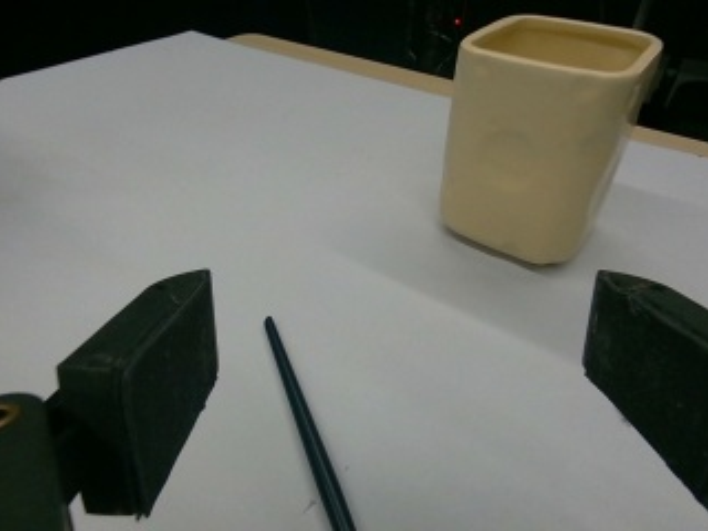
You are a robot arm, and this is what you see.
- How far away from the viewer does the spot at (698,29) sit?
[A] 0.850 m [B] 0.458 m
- A
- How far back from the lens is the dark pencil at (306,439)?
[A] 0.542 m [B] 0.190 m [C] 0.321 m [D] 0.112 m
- B
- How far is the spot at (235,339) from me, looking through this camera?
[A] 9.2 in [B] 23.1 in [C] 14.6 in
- A
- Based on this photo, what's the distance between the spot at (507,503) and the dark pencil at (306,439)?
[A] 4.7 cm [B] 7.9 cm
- B
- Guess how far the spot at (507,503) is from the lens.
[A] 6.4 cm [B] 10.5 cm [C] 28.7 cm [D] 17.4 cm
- D
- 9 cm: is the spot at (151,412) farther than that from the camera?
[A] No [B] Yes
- A
